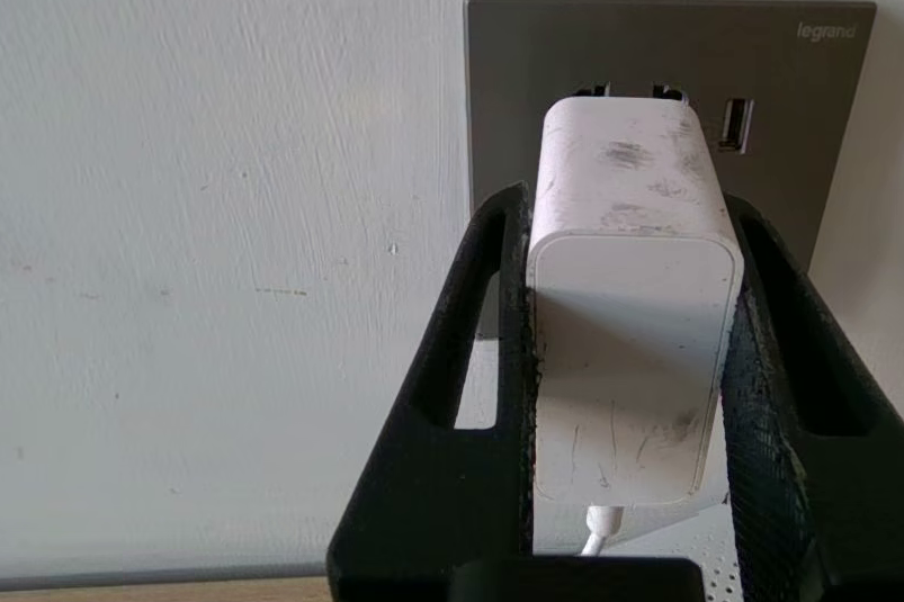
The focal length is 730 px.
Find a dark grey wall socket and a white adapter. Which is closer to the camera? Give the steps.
Dark grey wall socket: at (668, 44), depth ≈ 15.4 cm
White adapter: at (634, 313), depth ≈ 10.3 cm
Depths: 10.3 < 15.4
Closer to the camera: white adapter
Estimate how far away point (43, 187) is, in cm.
17.4
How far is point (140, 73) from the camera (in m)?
0.160
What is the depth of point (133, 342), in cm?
20.0
